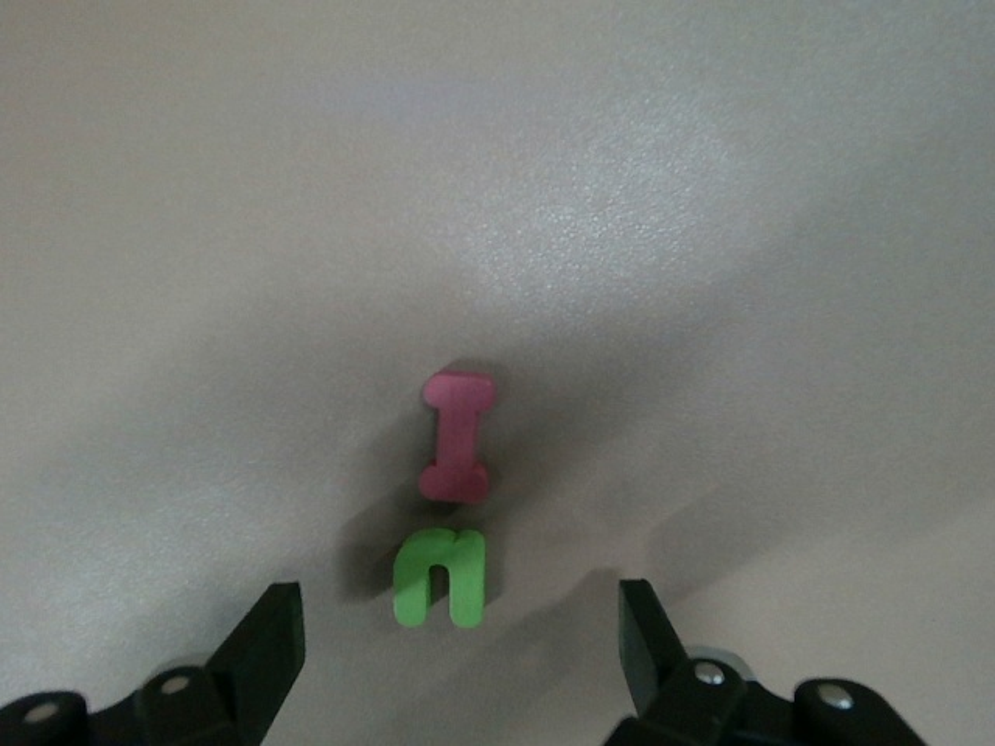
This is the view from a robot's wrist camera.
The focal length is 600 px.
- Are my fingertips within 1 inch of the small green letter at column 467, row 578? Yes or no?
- Yes.
